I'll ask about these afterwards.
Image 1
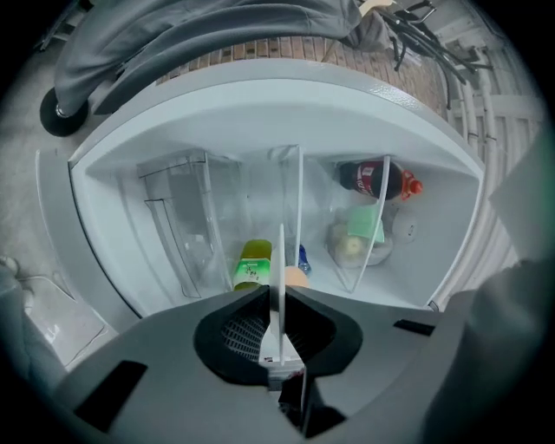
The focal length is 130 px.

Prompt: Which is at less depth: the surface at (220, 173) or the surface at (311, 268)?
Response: Checking the surface at (220, 173) against the surface at (311, 268), the one with less depth is the surface at (220, 173).

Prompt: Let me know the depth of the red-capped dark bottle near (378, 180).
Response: From where the picture was taken, the red-capped dark bottle near (378, 180) is about 256 millimetres away.

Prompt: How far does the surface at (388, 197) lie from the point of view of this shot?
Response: Looking through the camera, the surface at (388, 197) is about 261 millimetres away.

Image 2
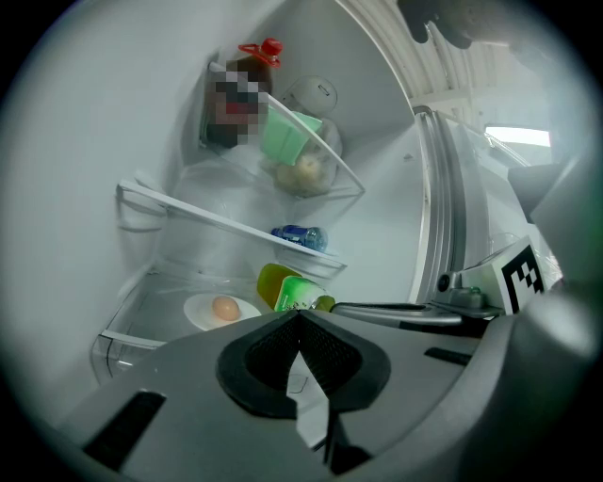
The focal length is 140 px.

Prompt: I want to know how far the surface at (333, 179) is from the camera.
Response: The distance between the camera and the surface at (333, 179) comes out to 420 millimetres.

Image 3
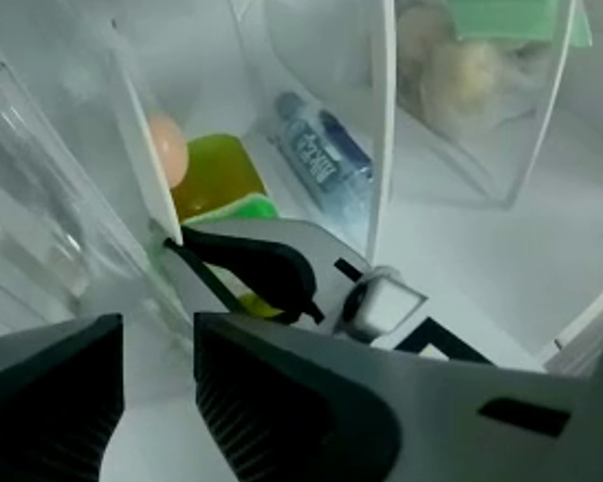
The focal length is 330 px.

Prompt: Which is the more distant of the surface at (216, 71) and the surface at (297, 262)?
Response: Of the surface at (216, 71) and the surface at (297, 262), the more distant from the viewpoint is the surface at (216, 71).

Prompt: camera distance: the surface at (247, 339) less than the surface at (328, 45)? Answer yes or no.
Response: Yes.

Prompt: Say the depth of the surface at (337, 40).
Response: Seen from the camera, the surface at (337, 40) lies at a depth of 443 millimetres.

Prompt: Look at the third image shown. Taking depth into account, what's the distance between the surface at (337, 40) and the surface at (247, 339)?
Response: The surface at (337, 40) and the surface at (247, 339) sit about 477 millimetres from each other.

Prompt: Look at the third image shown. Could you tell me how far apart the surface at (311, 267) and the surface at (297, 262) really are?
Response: The Euclidean distance from the surface at (311, 267) to the surface at (297, 262) measures 7 millimetres.

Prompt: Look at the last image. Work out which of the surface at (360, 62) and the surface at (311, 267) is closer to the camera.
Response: Of the surface at (360, 62) and the surface at (311, 267), nearest the camera position is the surface at (311, 267).

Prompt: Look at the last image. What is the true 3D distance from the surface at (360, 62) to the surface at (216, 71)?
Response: From the surface at (360, 62) to the surface at (216, 71) it is 230 millimetres.

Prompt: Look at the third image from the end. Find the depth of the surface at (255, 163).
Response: Measured from the camera, the surface at (255, 163) is 454 millimetres away.

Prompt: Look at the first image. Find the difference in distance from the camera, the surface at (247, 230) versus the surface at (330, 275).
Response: With the surface at (330, 275) set to zero depth, the surface at (247, 230) sits at 112 millimetres.

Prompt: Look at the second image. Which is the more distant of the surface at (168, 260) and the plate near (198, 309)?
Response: In terms of distance to the camera, between the surface at (168, 260) and the plate near (198, 309) the larger belongs to the surface at (168, 260).

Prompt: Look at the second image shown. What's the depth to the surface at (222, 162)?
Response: Relative to the camera, the surface at (222, 162) sits at a depth of 359 millimetres.

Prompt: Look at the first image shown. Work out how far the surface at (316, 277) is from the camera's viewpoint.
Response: The estimated depth of the surface at (316, 277) from the camera is 440 millimetres.

